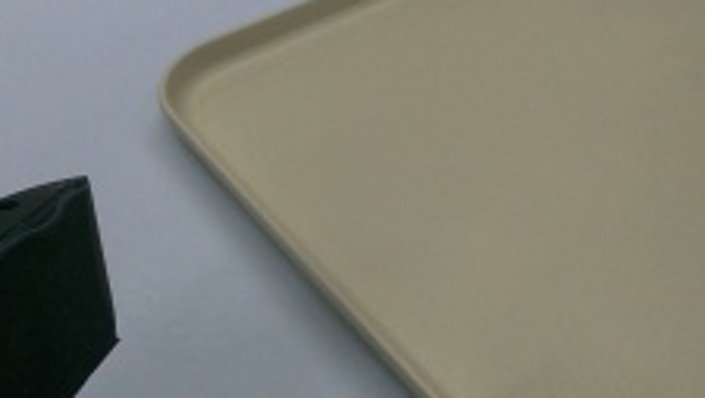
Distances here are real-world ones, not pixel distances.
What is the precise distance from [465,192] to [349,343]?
2.75 inches

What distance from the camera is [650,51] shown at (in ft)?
0.934

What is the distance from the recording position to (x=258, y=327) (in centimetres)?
20.2

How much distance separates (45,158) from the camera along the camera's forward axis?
0.258 m

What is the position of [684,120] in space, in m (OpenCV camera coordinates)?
(0.128, -0.030, 0.254)

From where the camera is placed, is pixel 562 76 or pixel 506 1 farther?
pixel 506 1

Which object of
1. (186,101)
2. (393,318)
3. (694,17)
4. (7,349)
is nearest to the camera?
(7,349)

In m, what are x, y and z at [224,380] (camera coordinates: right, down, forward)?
(-0.036, 0.051, 0.191)

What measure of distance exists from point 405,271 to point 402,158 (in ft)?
0.167

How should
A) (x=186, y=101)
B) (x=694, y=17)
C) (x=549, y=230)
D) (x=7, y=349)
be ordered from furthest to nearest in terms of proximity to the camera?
(x=694, y=17)
(x=186, y=101)
(x=549, y=230)
(x=7, y=349)

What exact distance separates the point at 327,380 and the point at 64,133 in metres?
0.150

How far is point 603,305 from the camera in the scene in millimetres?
199

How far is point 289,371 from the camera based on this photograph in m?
0.191

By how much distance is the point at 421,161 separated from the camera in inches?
9.65

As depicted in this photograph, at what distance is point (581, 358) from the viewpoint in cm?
18.7

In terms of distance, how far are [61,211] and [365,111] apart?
7.47 inches

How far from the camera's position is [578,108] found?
26.1cm

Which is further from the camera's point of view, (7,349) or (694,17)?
(694,17)

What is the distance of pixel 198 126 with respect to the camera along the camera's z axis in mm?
263

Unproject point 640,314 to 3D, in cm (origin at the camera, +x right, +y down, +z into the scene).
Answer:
(8.6, 3.5, 19.6)

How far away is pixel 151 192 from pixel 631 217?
16.5 cm

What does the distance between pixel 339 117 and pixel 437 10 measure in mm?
84
